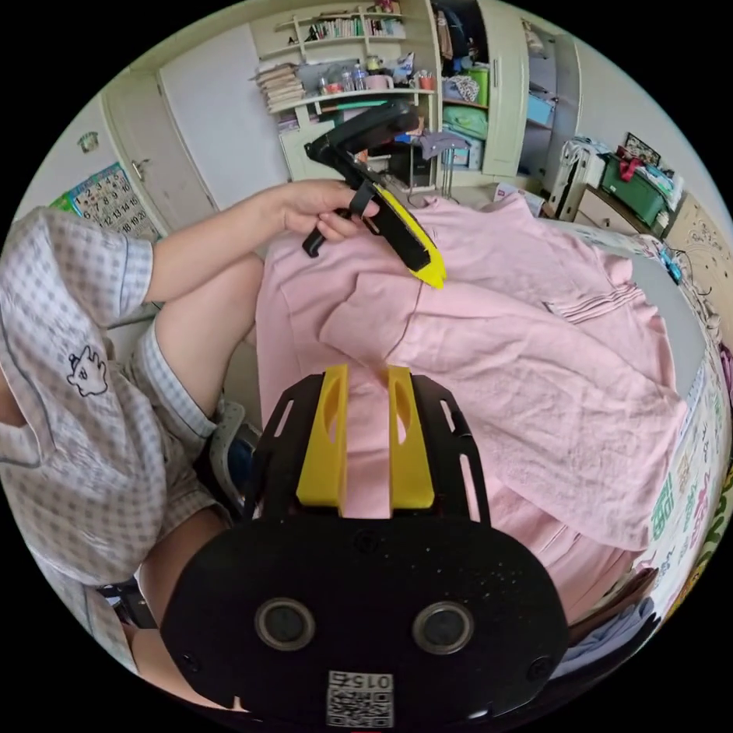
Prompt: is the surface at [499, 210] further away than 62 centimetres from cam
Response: No

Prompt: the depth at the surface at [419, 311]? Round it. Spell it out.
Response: Twenty-three centimetres

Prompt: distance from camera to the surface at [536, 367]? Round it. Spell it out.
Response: Twenty centimetres

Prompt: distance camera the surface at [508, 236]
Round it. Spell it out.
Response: Thirty-two centimetres

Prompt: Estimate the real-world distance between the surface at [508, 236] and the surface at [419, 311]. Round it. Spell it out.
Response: Thirty centimetres

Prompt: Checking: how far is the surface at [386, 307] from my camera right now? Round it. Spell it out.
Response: Twenty-three centimetres

